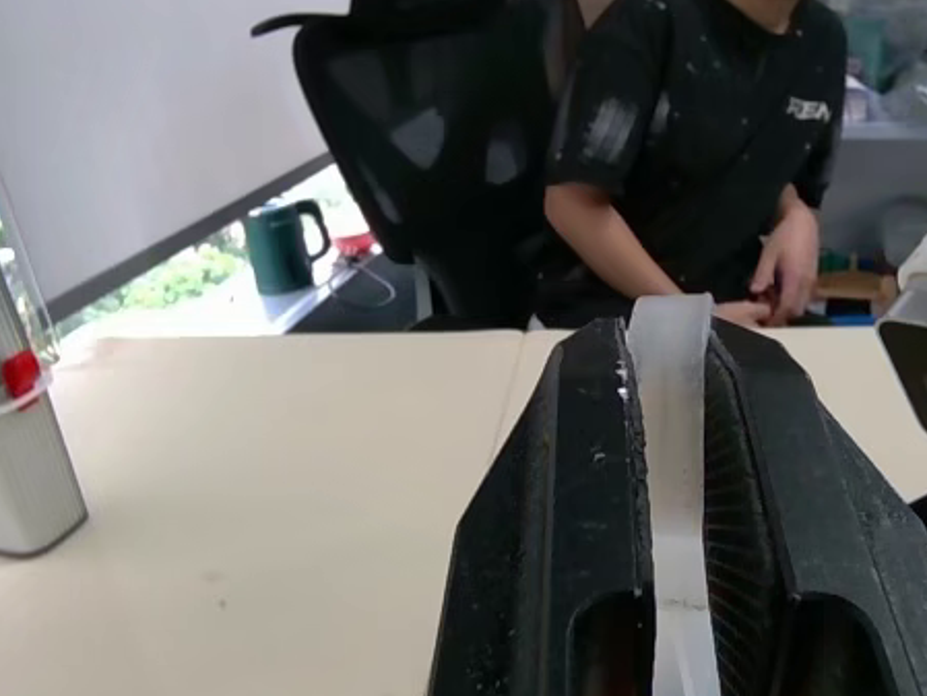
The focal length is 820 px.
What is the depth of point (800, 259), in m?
1.072
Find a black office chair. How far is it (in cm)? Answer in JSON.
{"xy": [422, 93], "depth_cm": 107.6}
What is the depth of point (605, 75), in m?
0.980
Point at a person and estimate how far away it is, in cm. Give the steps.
Position in the image: (713, 114)
Edge pixels: (581, 42), (844, 70)
Apparent span = sqrt((844 - 581)**2 + (70 - 42)**2) = 264 px
Actual span ~ 35.7 cm
Depth = focal length * actual span / apparent span = 820 * 35.7 / 264 = 110.9 cm
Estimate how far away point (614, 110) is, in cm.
97.5
